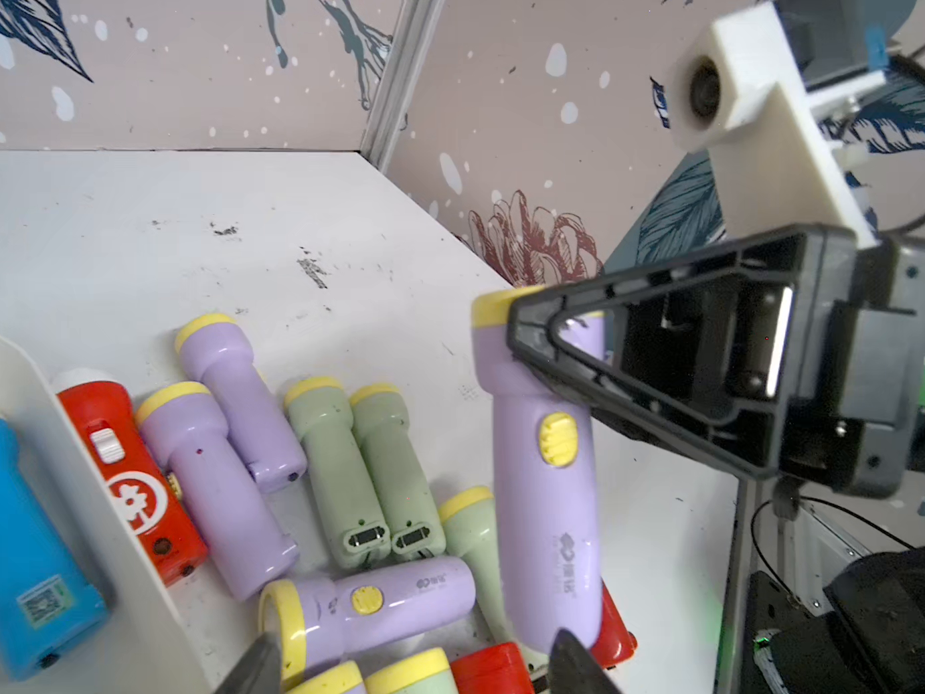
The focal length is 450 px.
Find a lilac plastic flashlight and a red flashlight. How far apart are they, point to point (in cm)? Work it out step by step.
Lilac plastic flashlight: pixel (542, 433), depth ≈ 14.8 cm
Red flashlight: pixel (91, 394), depth ≈ 23.9 cm
Offset across the image ≈ 21.3 cm
Depth offset = 23.9 − 14.8 = 9.1 cm
Distance = √(offset across the image² + depth offset²) = √(21.3² + 9.1²) = 23.2 cm
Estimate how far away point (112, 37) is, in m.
0.44
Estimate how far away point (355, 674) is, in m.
0.21
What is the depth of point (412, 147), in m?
0.76
